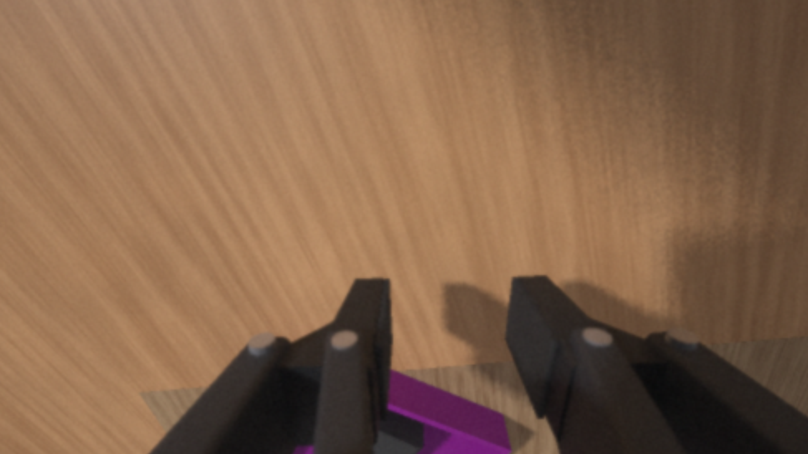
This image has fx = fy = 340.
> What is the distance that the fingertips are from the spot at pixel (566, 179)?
5.4 cm.
